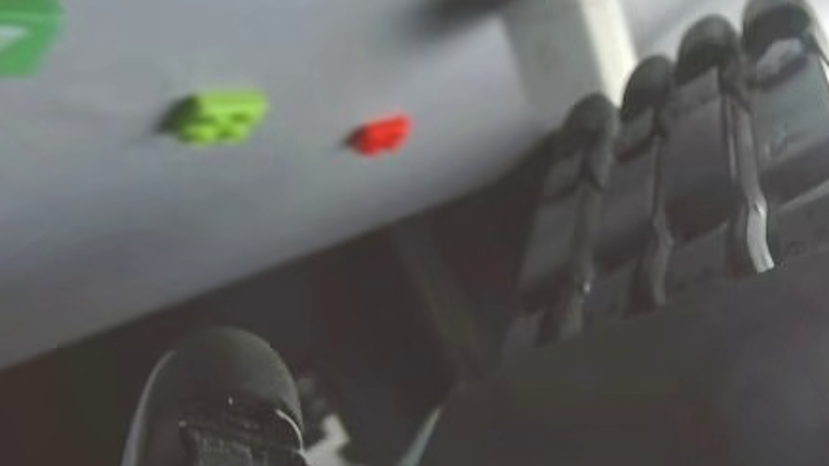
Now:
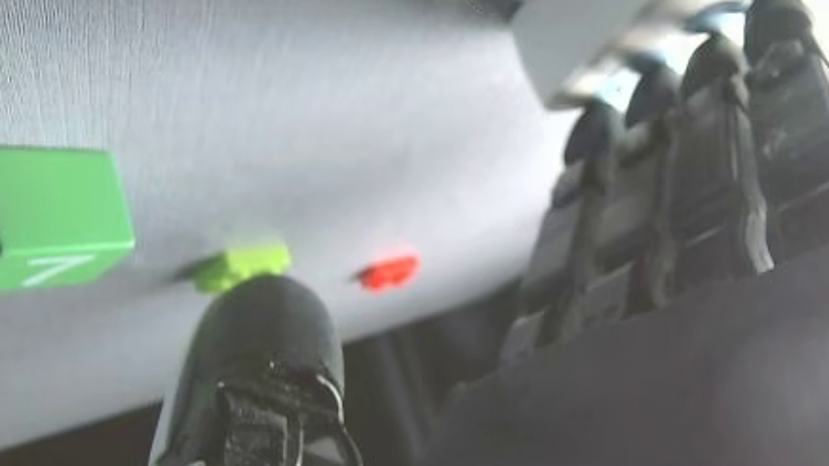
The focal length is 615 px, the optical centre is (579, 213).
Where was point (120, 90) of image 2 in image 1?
out of view
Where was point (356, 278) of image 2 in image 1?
[346, 144]
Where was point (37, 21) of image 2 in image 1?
out of view
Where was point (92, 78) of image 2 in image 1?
out of view
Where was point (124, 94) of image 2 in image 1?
out of view
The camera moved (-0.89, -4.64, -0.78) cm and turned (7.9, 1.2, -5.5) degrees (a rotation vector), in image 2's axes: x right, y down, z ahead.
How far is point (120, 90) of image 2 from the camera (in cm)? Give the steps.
In image 1: out of view, so can't triangulate
Depth ≈ 14.5 cm
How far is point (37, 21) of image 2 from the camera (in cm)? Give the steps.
In image 1: out of view, so can't triangulate
Depth ≈ 11.6 cm
